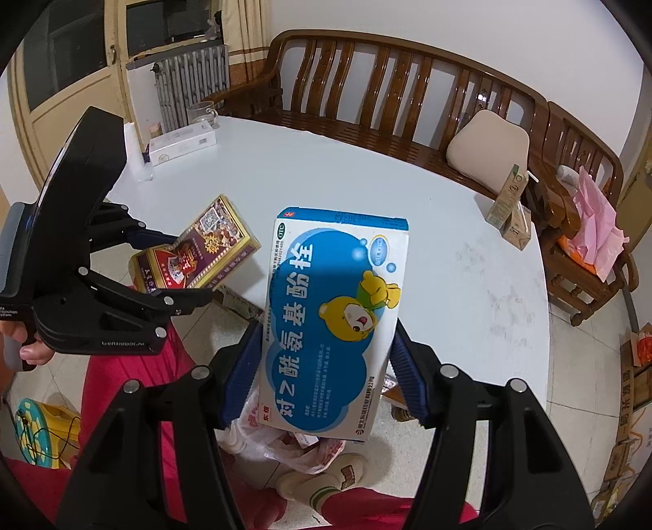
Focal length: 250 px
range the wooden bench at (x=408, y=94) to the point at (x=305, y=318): 146.1 centimetres
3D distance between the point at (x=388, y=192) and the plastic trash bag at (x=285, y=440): 65.6 centimetres
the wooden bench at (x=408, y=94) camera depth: 111.3 centimetres
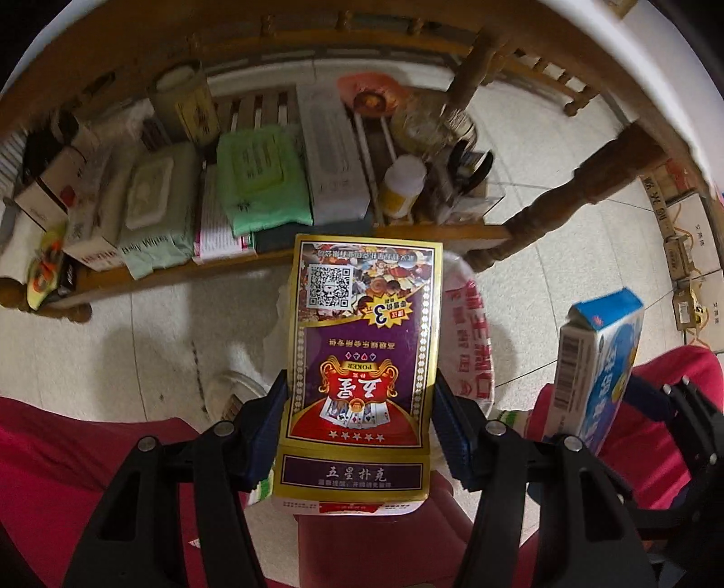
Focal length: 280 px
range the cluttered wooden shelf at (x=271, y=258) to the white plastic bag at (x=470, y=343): 28.1 centimetres
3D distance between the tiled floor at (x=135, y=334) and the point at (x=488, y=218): 86.0 centimetres
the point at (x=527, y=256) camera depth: 61.4 centimetres
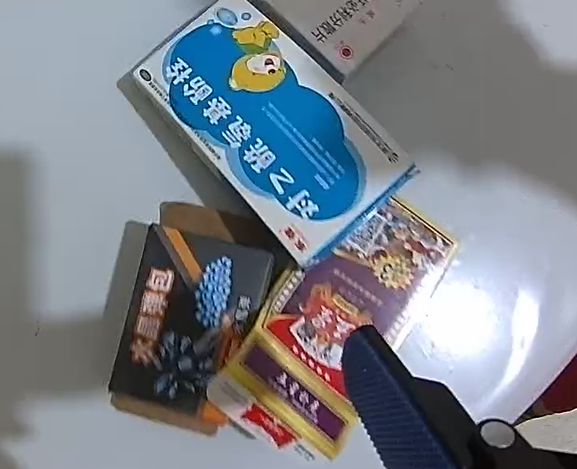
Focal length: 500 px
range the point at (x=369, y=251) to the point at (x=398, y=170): 3.6 centimetres
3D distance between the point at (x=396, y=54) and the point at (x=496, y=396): 17.9 centimetres
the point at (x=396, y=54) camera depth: 23.7 centimetres
